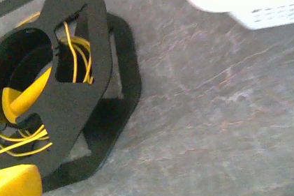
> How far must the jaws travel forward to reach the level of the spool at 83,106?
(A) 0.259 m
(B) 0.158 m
B
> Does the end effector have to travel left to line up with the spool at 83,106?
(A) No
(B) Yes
B
